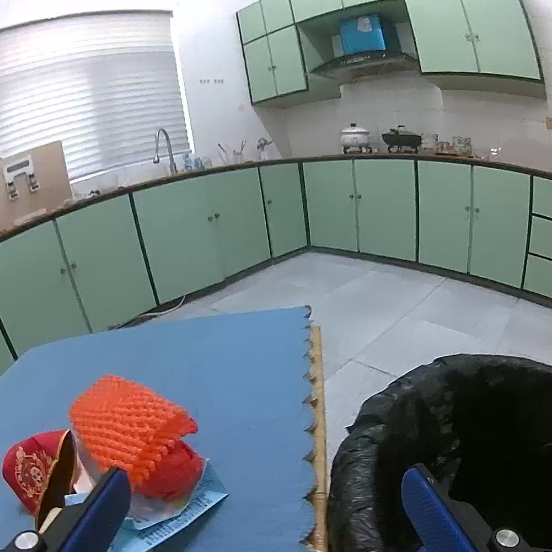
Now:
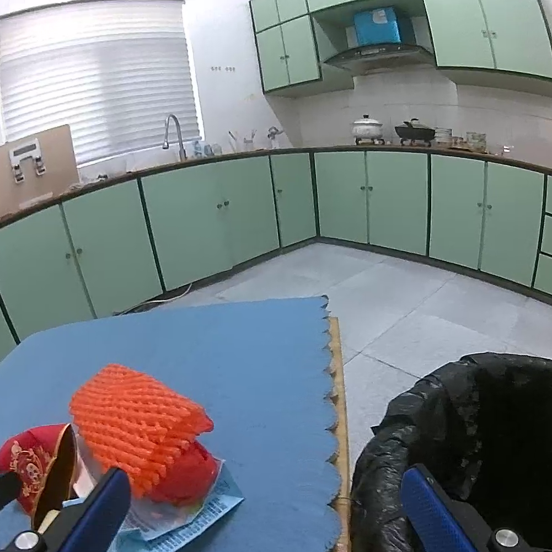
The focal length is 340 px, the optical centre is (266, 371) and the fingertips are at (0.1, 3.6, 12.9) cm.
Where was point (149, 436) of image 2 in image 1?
[140, 437]
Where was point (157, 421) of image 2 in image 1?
[147, 423]
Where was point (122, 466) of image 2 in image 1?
[118, 464]
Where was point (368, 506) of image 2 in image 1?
[340, 498]
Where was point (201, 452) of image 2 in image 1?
[187, 451]
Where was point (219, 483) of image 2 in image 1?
[204, 480]
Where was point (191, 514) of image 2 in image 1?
[179, 507]
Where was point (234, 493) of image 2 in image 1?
[219, 489]
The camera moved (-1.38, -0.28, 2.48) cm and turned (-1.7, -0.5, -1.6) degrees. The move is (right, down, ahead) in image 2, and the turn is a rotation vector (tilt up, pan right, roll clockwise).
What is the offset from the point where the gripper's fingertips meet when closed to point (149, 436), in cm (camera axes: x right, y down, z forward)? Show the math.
Match in image 1: (140, 437)
Lens distortion: too large to triangulate
Estimated depth ≈ 17.6 cm
Right of the camera ≈ -6.4 cm
Down from the camera ≈ 3.6 cm
Offset = (right, down, depth) - fingertips = (-6.4, 3.6, 17.6) - (0.1, 3.6, 12.9) = (-6.5, 0.0, 4.7) cm
Would the fingertips close on that exact spot? no
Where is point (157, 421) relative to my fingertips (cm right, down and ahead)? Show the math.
Match in image 1: (147, 423)
Lens distortion: too large to triangulate
Estimated depth ≈ 18.0 cm
Right of the camera ≈ -6.0 cm
Down from the camera ≈ 2.8 cm
Offset = (right, down, depth) - fingertips = (-6.0, 2.8, 18.0) - (0.1, 3.6, 12.9) = (-6.1, -0.8, 5.1) cm
Would the fingertips close on that exact spot? no
